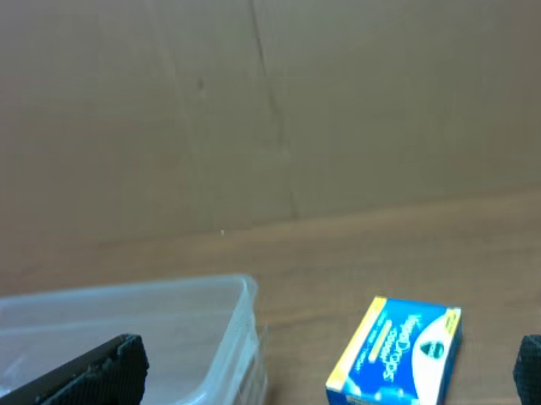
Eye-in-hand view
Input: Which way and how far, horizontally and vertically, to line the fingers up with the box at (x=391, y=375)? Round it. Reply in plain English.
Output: 0.05 m to the right and 0.16 m down should do it.
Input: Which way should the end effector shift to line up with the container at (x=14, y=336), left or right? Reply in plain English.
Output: Left.
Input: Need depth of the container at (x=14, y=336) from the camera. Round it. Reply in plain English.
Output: The depth is 0.35 m.
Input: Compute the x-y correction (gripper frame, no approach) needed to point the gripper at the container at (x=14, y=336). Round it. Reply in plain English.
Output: The alignment correction needed for the container at (x=14, y=336) in the gripper frame is 0.29 m to the left and 0.18 m down.
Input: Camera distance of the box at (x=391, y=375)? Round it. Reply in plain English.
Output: The box at (x=391, y=375) sits about 0.29 m away.
